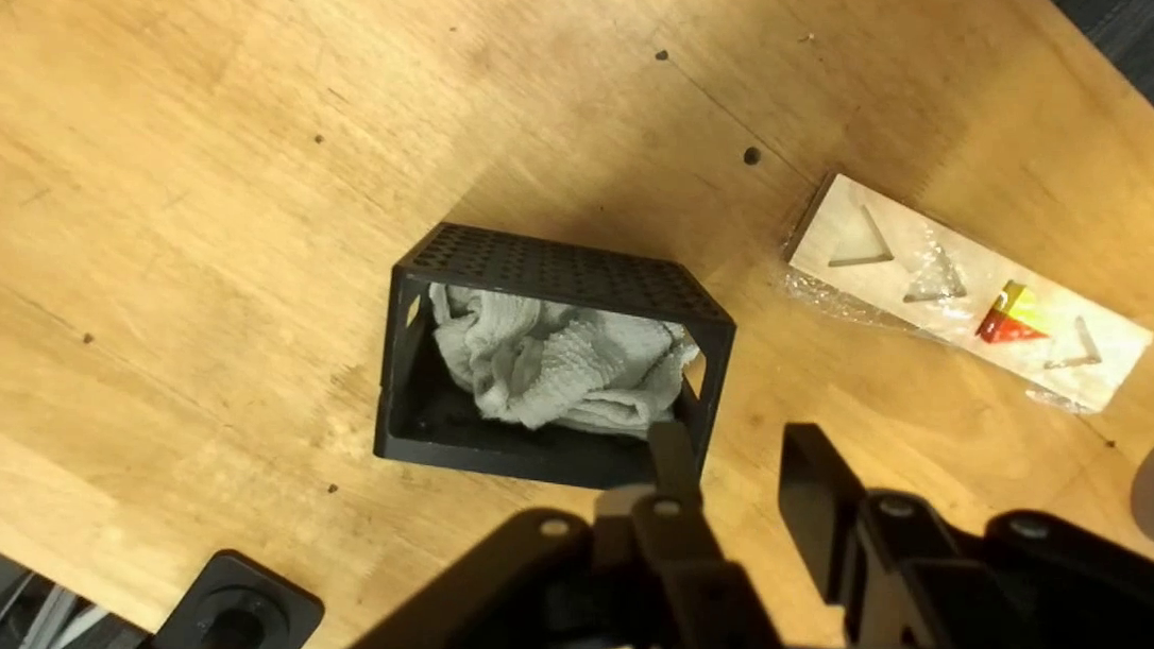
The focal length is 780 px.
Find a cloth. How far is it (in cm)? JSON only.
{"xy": [562, 364], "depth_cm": 32.5}
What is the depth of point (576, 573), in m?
0.115
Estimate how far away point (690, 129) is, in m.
0.406
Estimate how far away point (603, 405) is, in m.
0.335
